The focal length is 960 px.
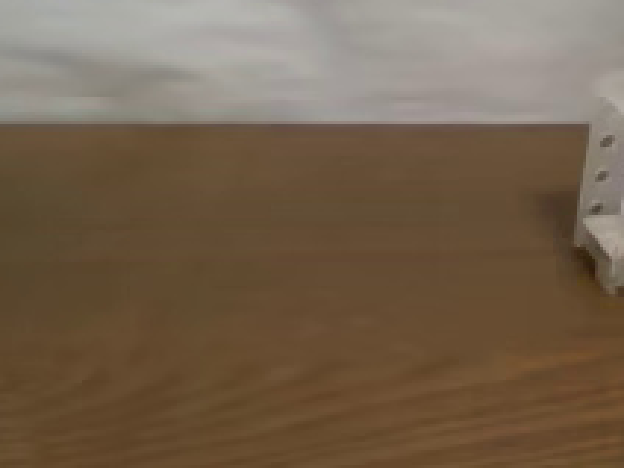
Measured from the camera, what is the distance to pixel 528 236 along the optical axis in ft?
1.660

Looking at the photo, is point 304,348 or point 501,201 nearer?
point 304,348

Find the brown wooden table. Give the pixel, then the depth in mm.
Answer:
(110,369), 414 mm

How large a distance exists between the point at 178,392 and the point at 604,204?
0.739ft

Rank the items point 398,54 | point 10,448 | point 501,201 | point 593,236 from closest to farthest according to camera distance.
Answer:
point 10,448, point 593,236, point 501,201, point 398,54

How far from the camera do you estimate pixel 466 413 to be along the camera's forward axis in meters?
0.382

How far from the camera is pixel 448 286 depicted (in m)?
0.465

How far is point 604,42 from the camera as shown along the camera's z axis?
0.618m

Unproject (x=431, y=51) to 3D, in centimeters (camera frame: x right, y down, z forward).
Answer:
(7.9, -11.9, 62.2)

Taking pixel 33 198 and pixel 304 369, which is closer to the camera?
pixel 304 369

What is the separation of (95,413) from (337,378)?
9.7 cm

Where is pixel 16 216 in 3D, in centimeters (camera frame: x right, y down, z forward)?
(-15.3, -0.9, 52.8)

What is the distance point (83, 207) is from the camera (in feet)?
1.766

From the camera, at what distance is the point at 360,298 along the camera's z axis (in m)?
0.456

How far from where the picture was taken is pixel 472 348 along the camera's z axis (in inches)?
16.57

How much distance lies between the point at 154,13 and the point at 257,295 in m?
0.234

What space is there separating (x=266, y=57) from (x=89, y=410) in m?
0.302

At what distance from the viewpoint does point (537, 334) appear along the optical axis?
0.429 m
